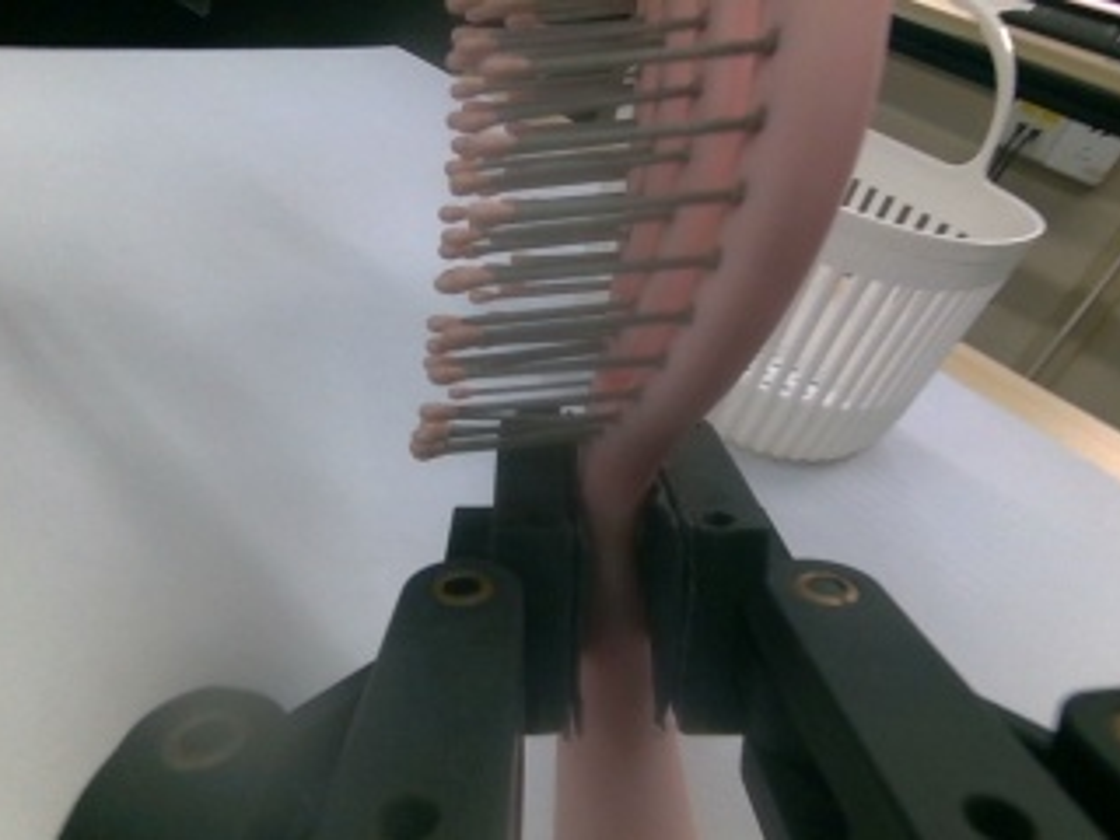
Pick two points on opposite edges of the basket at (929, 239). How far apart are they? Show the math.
Actual span ~ 15.5 cm
Opposite edges: (774, 454), (1013, 96)
Span in pixels = sqrt((1013 - 774)**2 + (454 - 96)**2) = 430 px
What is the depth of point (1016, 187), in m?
1.249
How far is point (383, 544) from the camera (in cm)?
22.1
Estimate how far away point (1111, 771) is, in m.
0.051
